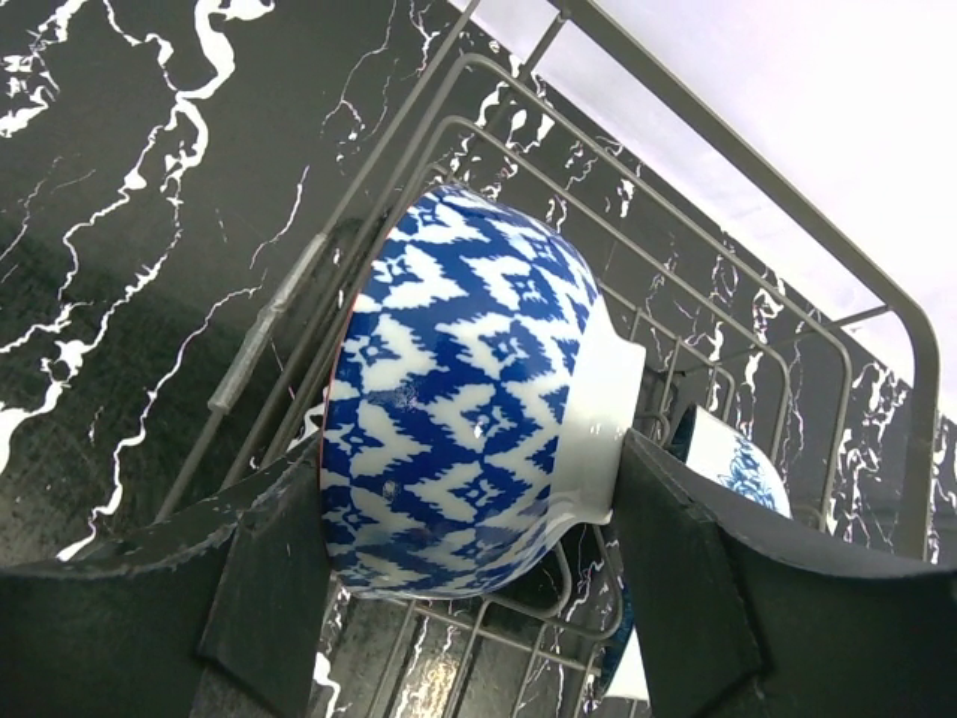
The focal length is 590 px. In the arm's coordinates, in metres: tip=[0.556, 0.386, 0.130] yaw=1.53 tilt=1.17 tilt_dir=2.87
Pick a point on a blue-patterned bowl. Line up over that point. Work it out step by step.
Blue-patterned bowl: pixel (483, 395)
Going straight down, the gripper lands at: (477, 441)
Error right in the image ≈ -0.015 m
Error up in the image ≈ 0.005 m
Image right, in the arm's axes = (cos(yaw), sin(yaw)) = (cos(1.53), sin(1.53)) = (0.041, 0.999)
Image up, in the arm's axes = (-sin(yaw), cos(yaw)) = (-0.999, 0.041)
Move = error right * image right + error up * image up = -0.015 * (0.041, 0.999) + 0.005 * (-0.999, 0.041) = (-0.006, -0.015) m
Target = tip + move = (0.556, 0.386) + (-0.006, -0.015) = (0.550, 0.371) m
Length of the move = sqrt((-0.006)^2 + (-0.015)^2) = 0.016 m
Lined up before moving (within 0.02 m)? 0.016 < 0.02, so yes
